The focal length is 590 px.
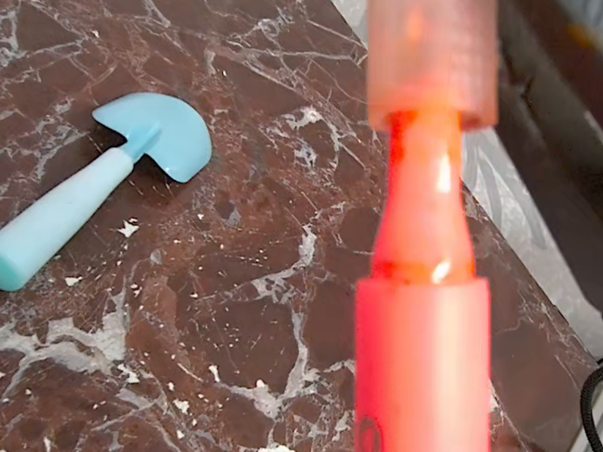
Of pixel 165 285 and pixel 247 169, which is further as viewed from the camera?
pixel 247 169

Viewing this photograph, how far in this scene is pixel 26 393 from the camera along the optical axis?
12.09 inches

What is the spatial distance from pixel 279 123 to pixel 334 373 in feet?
0.748

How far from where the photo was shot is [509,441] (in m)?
0.453

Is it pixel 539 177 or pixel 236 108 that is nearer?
pixel 539 177

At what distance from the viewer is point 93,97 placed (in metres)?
0.439

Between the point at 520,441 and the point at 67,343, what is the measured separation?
13.54 inches

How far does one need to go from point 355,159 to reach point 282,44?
0.458ft

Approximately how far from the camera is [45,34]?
451 millimetres

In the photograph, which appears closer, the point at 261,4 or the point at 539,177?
the point at 539,177

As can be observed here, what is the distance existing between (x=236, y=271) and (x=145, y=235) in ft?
0.200

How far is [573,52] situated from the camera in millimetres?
59

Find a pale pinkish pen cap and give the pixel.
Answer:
[424, 18]

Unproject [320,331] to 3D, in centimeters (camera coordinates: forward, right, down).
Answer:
(42.1, 1.7, 7.0)

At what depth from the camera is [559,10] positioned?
57 millimetres

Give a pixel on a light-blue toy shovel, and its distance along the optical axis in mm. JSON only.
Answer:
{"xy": [93, 191], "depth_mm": 364}

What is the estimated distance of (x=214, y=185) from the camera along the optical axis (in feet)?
1.479

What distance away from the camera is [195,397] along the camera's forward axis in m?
0.346

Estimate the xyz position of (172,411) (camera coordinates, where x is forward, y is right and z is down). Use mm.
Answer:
(335, -65, 94)

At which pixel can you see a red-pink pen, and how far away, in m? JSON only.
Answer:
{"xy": [420, 443], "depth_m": 0.056}
